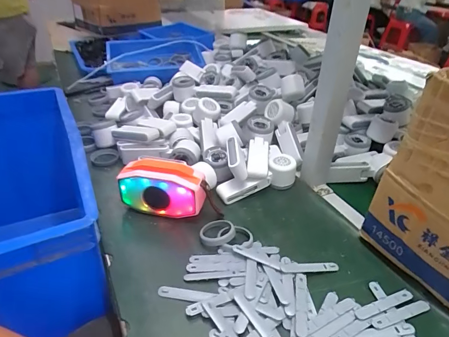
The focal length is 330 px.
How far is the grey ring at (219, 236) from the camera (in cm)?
54.6
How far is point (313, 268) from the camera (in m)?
0.50
